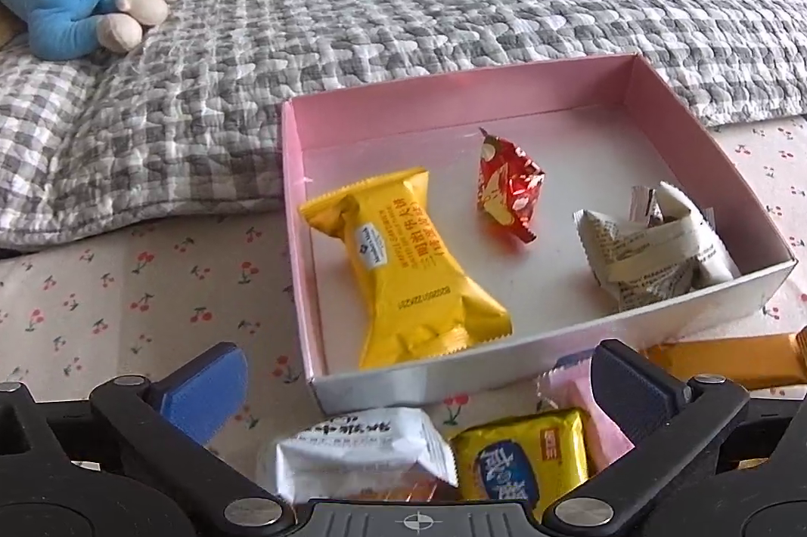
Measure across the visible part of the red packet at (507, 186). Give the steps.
Actual size ≈ 3.8 cm
Endpoints: (477, 184), (541, 190)
Size in the image = √((541 - 477)² + (190 - 184)²) = 64 px
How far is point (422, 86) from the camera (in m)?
0.366
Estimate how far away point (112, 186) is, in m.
0.358
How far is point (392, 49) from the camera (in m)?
0.422
